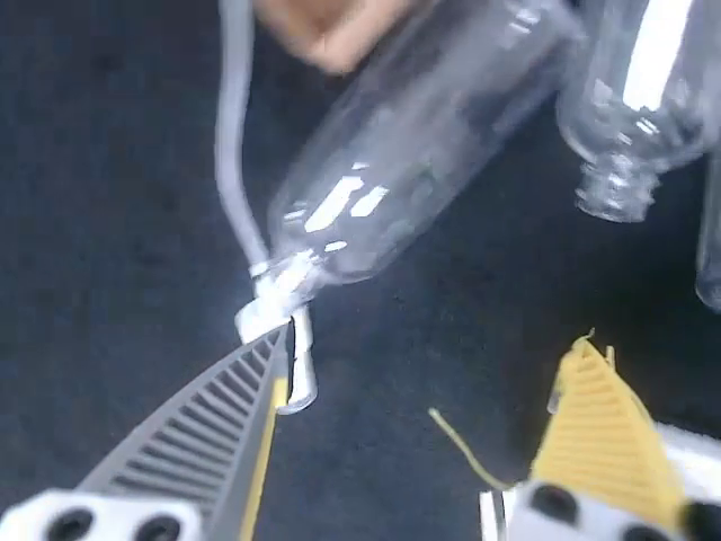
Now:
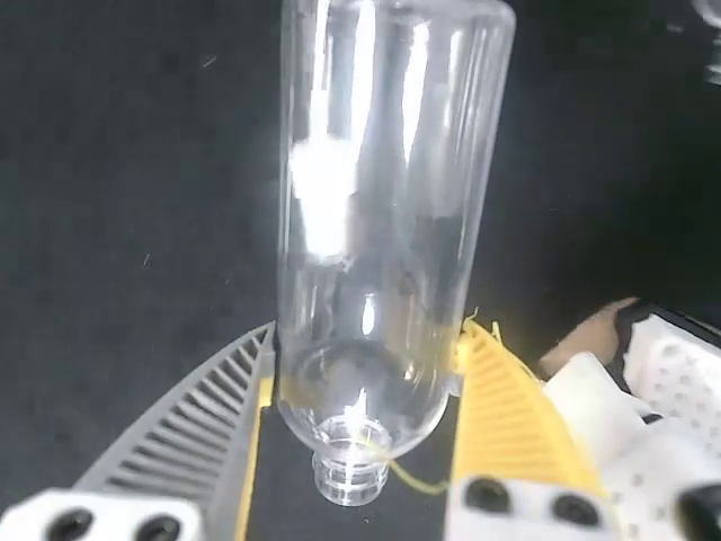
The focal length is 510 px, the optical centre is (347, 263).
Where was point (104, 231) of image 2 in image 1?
[101, 387]
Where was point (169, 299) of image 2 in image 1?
hidden
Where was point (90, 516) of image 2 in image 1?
on the gripper
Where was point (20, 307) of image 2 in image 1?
[40, 455]
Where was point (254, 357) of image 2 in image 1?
on the gripper
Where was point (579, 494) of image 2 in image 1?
on the gripper
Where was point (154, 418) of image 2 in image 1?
on the gripper
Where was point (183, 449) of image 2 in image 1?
on the gripper
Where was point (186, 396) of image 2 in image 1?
on the gripper
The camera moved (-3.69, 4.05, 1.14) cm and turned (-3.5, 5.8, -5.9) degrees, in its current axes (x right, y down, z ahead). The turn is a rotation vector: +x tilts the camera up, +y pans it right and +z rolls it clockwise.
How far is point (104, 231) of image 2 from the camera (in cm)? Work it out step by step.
Same point in image 1: (101, 387)
Lens distortion: small
With the camera's turn undone = (101, 387) rotated by (3.5, -5.8, 5.9) degrees = (27, 331)
Disparity in y = 331 - 231 = 100 px
Pixels from centre = 331 - 263 = 68 px
Depth = (focal length * move down - pixels from centre * move ahead) / disparity = (510 * 4.05 - 68 * 1.14) / 100 = (2065.5 - 77.52) / 100 = 1987.98 / 100 = 19.9 cm
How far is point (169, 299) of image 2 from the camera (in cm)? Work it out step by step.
Same point in image 1: hidden, so can't triangulate
Depth by eye: about 21.2 cm
